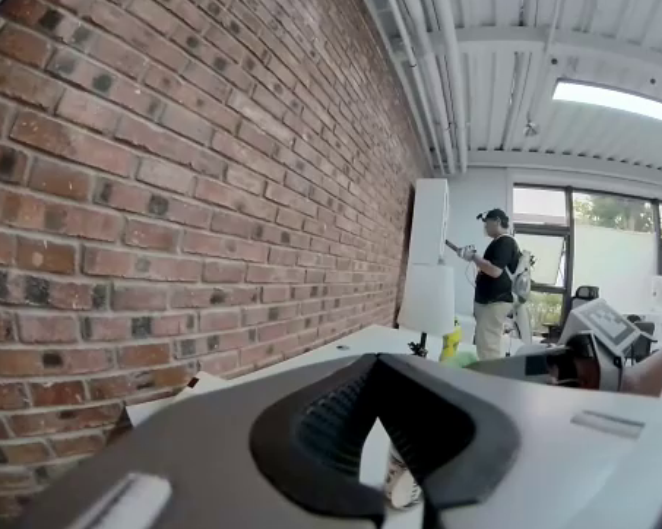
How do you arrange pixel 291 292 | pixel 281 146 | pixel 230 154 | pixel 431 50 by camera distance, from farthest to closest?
pixel 431 50 → pixel 291 292 → pixel 281 146 → pixel 230 154

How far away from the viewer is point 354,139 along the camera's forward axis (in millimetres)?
942

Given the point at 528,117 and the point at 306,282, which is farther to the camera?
the point at 528,117

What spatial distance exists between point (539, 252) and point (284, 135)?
3.794 meters

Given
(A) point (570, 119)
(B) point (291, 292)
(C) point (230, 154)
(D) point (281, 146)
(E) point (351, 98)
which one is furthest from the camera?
(A) point (570, 119)

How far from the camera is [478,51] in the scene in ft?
3.617

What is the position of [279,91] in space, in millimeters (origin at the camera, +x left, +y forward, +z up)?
(176, 558, 508)

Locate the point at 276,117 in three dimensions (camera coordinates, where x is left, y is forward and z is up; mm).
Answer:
(175, 578, 424)

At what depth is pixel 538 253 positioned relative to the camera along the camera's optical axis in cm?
244.7

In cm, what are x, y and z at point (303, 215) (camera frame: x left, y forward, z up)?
(9.8, 75.3, 16.6)

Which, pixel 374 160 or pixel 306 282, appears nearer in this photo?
pixel 306 282

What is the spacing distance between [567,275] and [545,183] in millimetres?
1510

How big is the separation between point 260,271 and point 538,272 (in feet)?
12.425

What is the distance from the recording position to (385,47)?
1.058 metres

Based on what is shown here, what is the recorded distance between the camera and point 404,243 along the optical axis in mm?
1852

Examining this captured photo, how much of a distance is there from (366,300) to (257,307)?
774 mm

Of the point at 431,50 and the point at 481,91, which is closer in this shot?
the point at 431,50

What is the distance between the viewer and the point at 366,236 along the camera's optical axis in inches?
46.88

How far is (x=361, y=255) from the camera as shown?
3.841 feet

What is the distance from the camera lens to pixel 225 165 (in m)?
0.493

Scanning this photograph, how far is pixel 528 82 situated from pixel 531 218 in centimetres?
211.3

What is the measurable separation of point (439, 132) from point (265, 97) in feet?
7.314

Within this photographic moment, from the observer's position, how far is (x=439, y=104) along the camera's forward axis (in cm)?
148.7
